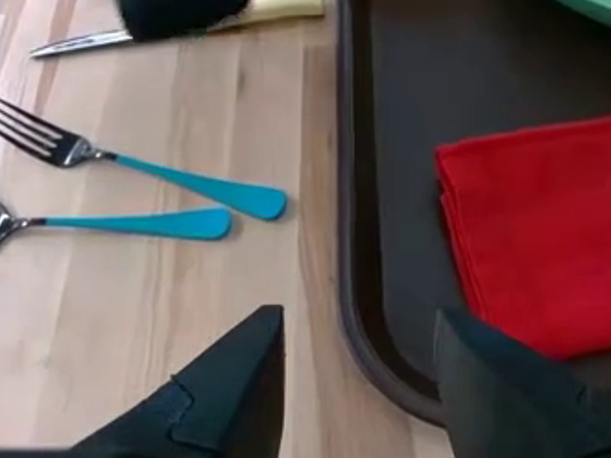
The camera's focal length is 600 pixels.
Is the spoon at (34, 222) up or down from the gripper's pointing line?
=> Shift down.
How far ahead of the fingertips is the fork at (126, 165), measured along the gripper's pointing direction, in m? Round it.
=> 0.26 metres or so.
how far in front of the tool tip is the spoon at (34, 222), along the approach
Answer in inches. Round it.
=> Around 9 inches to go.
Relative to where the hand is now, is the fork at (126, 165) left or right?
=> That's left.
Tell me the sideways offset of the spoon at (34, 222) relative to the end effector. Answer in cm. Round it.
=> 18 centimetres to the left, roughly.
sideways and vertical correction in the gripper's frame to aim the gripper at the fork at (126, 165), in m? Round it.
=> It's 0.13 metres to the left and 0.03 metres down in the gripper's frame.
